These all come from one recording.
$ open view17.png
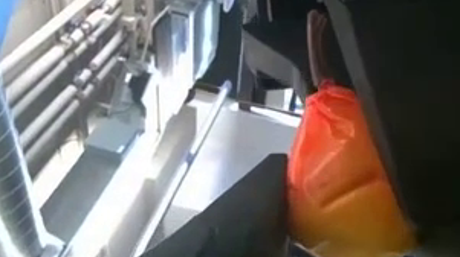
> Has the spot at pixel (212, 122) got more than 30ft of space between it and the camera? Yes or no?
no
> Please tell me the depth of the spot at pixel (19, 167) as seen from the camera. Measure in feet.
8.8ft or so.
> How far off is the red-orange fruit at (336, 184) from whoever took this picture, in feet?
About 0.3ft.
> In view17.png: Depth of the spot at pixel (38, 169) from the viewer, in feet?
Maybe 12.2ft.
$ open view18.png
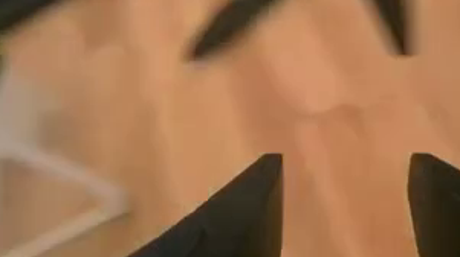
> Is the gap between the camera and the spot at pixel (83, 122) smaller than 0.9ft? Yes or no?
no
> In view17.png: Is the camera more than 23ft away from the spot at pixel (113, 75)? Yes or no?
no
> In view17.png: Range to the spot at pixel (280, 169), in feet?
The camera is 0.3ft from the spot at pixel (280, 169).
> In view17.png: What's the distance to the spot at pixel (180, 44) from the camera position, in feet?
15.6ft, roughly.
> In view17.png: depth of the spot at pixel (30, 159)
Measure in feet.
It's about 11.7ft away.
